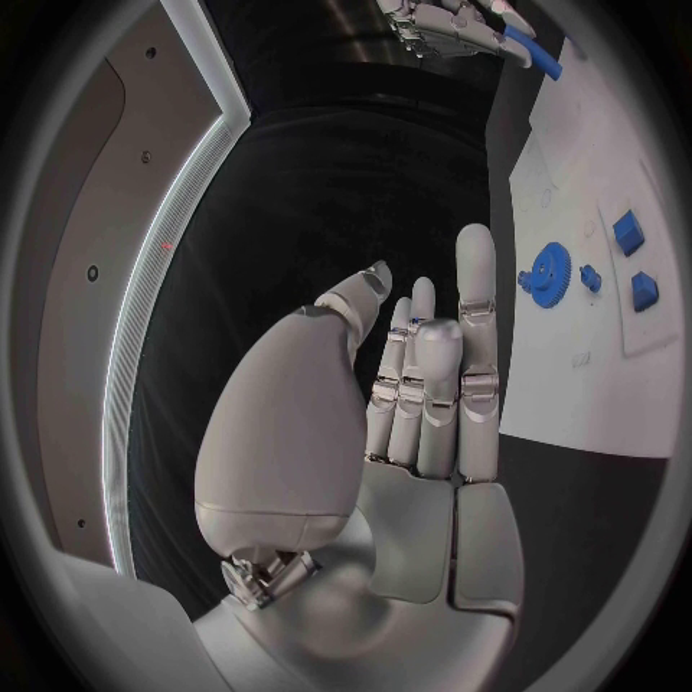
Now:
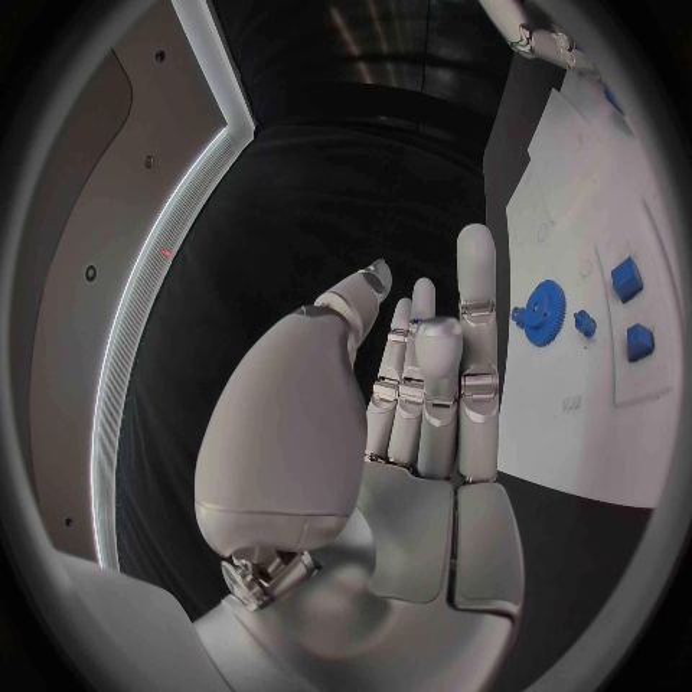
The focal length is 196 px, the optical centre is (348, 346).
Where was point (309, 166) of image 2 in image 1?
[307, 148]
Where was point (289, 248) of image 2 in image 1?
[291, 230]
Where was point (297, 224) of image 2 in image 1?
[298, 205]
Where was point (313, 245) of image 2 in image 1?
[315, 225]
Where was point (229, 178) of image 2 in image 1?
[227, 166]
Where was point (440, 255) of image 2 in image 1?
[443, 230]
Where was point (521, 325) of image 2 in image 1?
[527, 288]
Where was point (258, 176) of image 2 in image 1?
[257, 162]
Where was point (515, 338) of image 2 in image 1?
[522, 301]
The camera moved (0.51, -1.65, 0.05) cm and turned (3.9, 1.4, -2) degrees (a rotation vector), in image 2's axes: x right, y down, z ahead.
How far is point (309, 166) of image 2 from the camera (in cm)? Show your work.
In image 1: (307, 148)
Lens distortion: too large to triangulate
Estimated depth ~ 85.0 cm
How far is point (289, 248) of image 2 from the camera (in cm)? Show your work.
In image 1: (291, 230)
Lens distortion: too large to triangulate
Estimated depth ~ 73.3 cm
